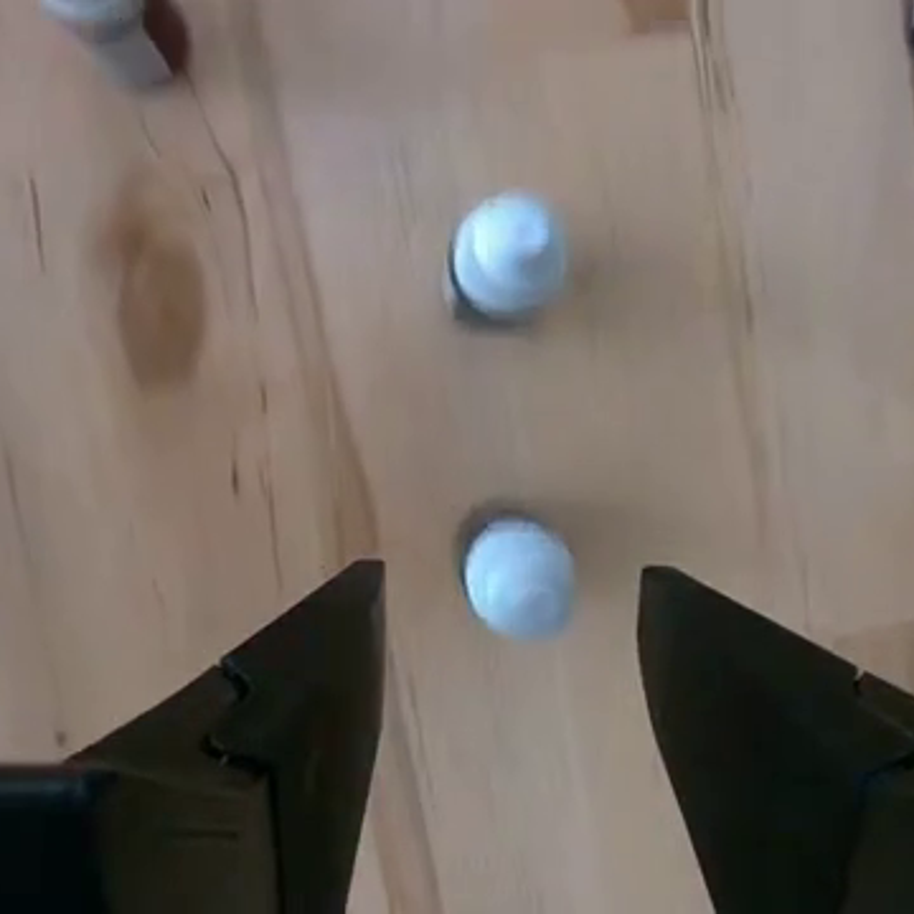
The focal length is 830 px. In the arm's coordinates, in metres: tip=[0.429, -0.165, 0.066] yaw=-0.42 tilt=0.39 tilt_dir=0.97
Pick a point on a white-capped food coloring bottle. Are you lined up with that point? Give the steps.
White-capped food coloring bottle: at (516, 577)
Spot straight below the gripper: (514, 593)
Gap right in the image ≈ 0.000 m
Gap up in the image ≈ 0.002 m
Image right, in the arm's axes = (cos(yaw), sin(yaw)) = (cos(-0.42), sin(-0.42)) = (0.913, -0.408)
Image up, in the arm's axes = (-sin(yaw), cos(yaw)) = (0.408, 0.913)
Move = gap right · image right + gap up · image up = 0.000 · (0.913, -0.408) + 0.002 · (0.408, 0.913) = (0.001, 0.002) m
Goal = tip + move = (0.429, -0.165) + (0.001, 0.002) = (0.430, -0.163) m
Distance to move = √(0.001² + 0.002²) = 0.002 m
Lined up (within 0.02 m)? 0.002 < 0.02, so yes
